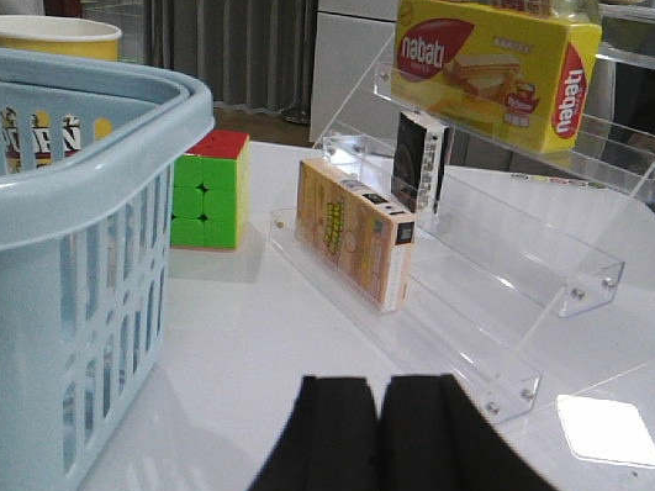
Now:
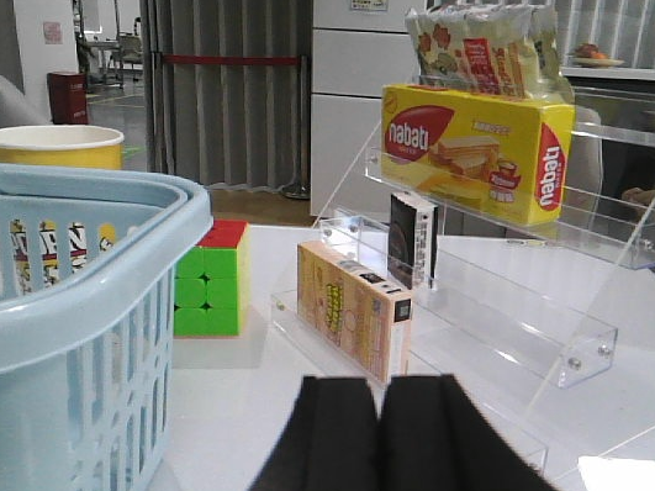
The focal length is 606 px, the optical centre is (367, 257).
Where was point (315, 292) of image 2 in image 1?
[315, 211]
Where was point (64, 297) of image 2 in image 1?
[57, 180]
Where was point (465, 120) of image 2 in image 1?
[485, 36]
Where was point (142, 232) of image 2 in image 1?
[140, 123]
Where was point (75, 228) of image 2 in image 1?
[70, 127]
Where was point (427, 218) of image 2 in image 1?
[436, 140]
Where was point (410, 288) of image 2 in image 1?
[413, 211]
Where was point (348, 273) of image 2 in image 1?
[351, 192]
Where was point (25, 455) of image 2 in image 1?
[15, 343]
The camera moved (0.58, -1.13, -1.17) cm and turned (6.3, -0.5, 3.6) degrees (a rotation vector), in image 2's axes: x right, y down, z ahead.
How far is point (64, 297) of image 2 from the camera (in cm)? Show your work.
Same point in image 1: (57, 180)
Lens distortion: small
With the camera's turn undone = (57, 180) rotated by (-6.3, 0.5, -3.6) degrees = (63, 266)
Shift in y = 266 - 297 = -31 px
Pixels from centre = 266 - 257 = 9 px
Depth = (focal length · move down - pixels from centre · move ahead) / shift = (606 · (-1.13) - 9 · (-1.17)) / (-31) = (-684.78 - (-10.53)) / (-31) = -674.25 / (-31) = 21.8 cm
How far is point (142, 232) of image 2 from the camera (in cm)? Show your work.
Same point in image 1: (140, 123)
Lens distortion: small
With the camera's turn undone = (140, 123) rotated by (-6.3, 0.5, -3.6) degrees = (144, 206)
Shift in y = 206 - 232 = -26 px
Pixels from centre = 206 - 257 = -51 px
Depth = (focal length · move down - pixels from centre · move ahead) / shift = (606 · (-1.13) - (-51) · (-1.17)) / (-26) = (-684.78 - 59.67) / (-26) = -744.45 / (-26) = 28.6 cm
